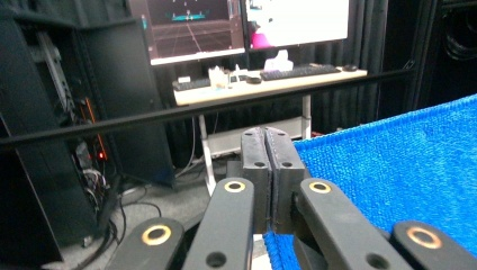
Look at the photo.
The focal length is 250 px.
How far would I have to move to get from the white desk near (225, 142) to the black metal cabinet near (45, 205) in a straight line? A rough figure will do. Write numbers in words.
Thirty-nine inches

